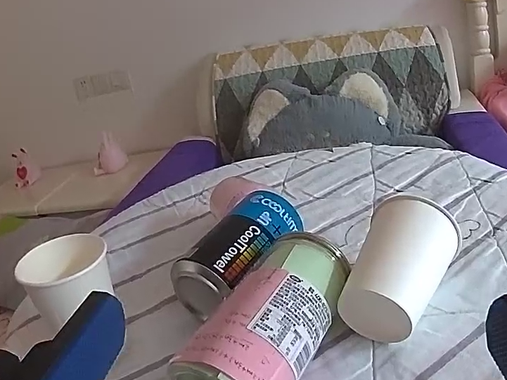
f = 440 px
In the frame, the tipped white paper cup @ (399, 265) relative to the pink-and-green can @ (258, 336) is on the right.
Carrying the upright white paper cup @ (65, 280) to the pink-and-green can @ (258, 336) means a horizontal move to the right in the frame.
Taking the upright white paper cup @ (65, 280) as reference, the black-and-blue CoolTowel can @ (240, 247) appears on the right side in the photo.
